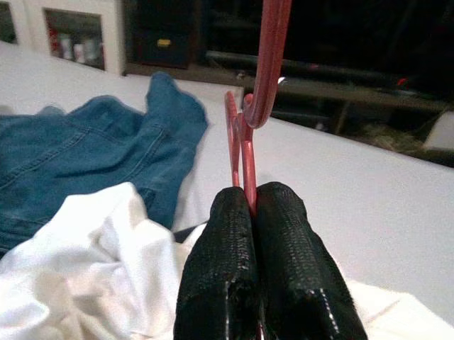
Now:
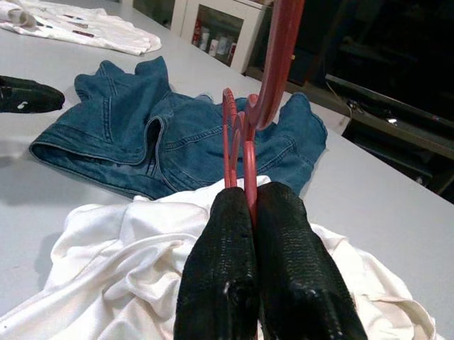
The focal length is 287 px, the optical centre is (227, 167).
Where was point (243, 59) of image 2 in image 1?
[116, 58]
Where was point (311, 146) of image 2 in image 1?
[187, 127]
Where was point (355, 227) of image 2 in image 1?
hidden
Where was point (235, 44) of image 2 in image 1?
[102, 43]
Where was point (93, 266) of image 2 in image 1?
out of view
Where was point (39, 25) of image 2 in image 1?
out of view
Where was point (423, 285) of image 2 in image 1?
[332, 235]
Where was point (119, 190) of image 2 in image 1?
out of view
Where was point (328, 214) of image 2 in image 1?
hidden
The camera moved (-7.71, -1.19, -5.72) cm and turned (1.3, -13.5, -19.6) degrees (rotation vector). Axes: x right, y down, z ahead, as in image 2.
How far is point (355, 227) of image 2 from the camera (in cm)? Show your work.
In image 1: hidden, so can't triangulate
Depth: about 37.4 cm
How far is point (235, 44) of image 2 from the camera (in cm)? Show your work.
In image 1: (102, 43)
Lens distortion: small
Without the rotation = (102, 43) rotated by (-1.3, 13.5, 19.6) degrees = (219, 35)
Parallax in x = 219 - 235 = -16 px
Pixels from centre = 219 - 227 = -8 px
Depth = (focal length * move right - pixels from centre * move ahead) / parallax = (287 * (-7.71) - (-8) * (-5.72)) / (-16) = (-2212.77 - 45.76) / (-16) = -2258.53 / (-16) = 141.2 cm
